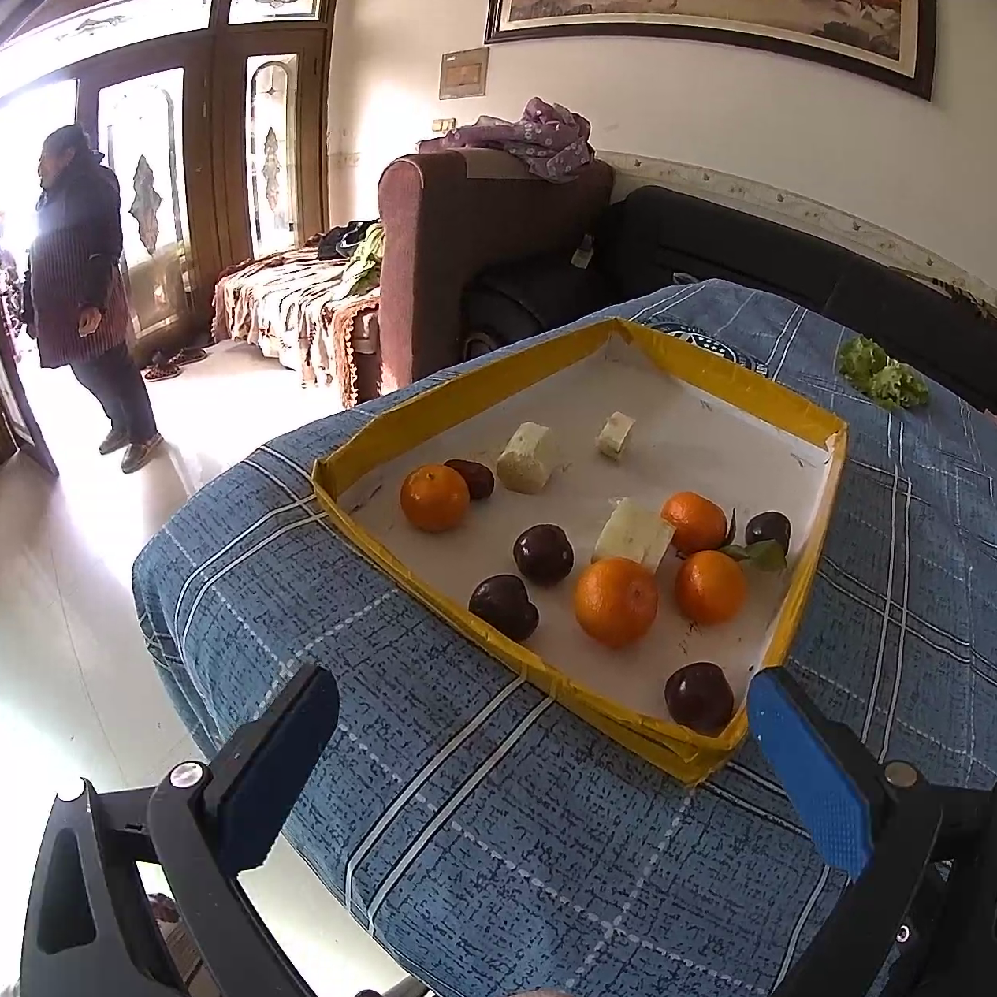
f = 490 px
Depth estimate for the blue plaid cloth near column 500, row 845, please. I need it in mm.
136 mm.
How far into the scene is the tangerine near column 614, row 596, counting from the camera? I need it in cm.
19.4 cm.
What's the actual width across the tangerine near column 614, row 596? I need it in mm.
36 mm.
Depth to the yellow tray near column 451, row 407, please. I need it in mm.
293 mm.
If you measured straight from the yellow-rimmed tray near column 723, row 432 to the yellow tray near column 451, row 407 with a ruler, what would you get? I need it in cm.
20.7 cm.
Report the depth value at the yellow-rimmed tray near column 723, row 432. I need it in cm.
35.4 cm.
